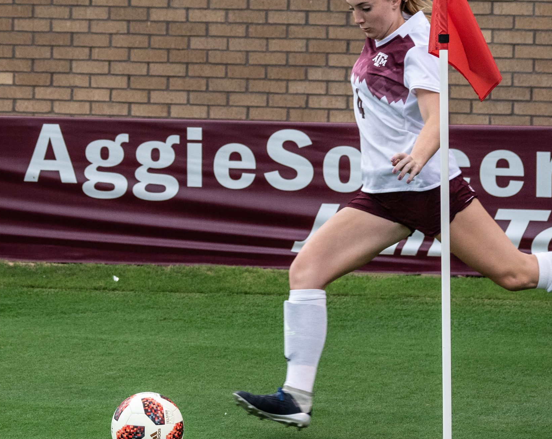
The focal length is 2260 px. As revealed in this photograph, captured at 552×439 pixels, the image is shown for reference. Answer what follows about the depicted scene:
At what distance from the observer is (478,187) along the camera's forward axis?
16.7 metres

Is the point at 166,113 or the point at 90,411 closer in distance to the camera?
the point at 90,411

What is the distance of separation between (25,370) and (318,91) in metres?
9.57

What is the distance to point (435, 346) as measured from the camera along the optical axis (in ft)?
44.9

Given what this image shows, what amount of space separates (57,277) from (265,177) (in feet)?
5.95

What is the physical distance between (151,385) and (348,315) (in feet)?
13.3

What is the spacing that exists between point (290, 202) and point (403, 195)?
7.56 m

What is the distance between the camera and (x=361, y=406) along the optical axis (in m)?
10.9

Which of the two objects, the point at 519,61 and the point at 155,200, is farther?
the point at 519,61

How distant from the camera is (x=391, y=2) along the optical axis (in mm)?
9461

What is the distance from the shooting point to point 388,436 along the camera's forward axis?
9857 millimetres

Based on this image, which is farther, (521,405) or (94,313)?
(94,313)

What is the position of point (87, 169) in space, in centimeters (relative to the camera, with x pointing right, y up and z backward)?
(-146, 39, -1751)

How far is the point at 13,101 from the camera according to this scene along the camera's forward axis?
22.1m

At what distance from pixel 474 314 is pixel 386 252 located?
5.12ft

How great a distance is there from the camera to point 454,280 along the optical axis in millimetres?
17162

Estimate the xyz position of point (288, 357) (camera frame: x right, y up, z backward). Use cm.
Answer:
(5, -59, -966)

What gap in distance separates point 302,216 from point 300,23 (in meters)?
4.61

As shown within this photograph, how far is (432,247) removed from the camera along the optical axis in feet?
55.7

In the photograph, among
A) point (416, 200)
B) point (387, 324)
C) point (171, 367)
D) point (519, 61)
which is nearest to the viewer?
point (416, 200)

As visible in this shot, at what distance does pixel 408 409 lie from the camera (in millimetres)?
10851

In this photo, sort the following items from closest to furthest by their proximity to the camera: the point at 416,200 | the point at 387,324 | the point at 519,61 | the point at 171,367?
the point at 416,200 → the point at 171,367 → the point at 387,324 → the point at 519,61

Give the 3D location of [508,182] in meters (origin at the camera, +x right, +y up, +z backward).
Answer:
(1.71, 0.27, -16.61)
